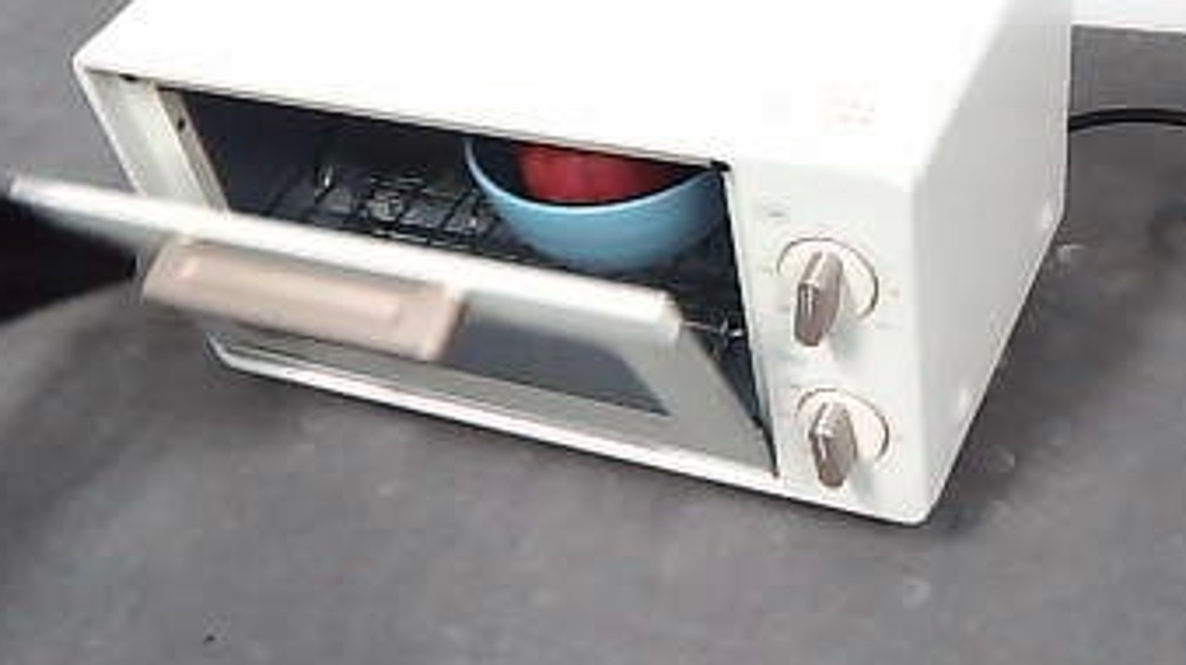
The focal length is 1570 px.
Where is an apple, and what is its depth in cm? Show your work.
Location: (561, 173)
Endpoints: (523, 170), (662, 188)
Span in the image = sqrt((662 - 523)^2 + (188 - 170)^2) = 140 px
Actual span ≈ 5.4 cm
Distance = focal length * actual span / span in the image = 1570 * 5.4 / 140 = 60.6 cm
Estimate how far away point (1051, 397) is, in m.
0.708
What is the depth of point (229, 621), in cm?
69.3
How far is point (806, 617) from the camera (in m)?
0.645
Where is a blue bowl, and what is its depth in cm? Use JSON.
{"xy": [631, 236], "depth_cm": 59.4}
